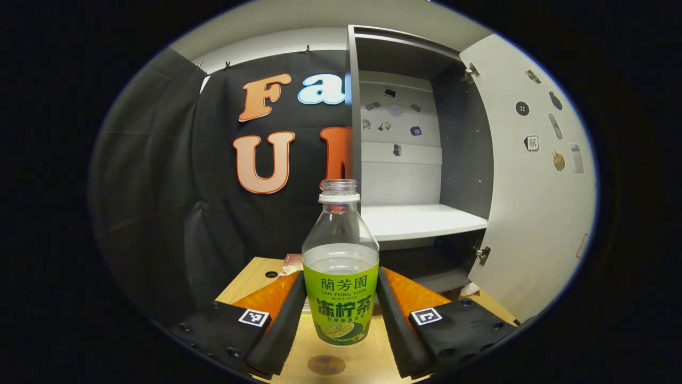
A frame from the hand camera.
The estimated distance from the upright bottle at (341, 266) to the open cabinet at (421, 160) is 56.7 centimetres.
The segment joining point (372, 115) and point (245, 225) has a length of 81.8 centimetres.
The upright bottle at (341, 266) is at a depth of 10.4 centimetres.
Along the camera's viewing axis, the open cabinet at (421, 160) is 55.0 centimetres out.
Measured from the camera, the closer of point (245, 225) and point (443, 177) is point (443, 177).
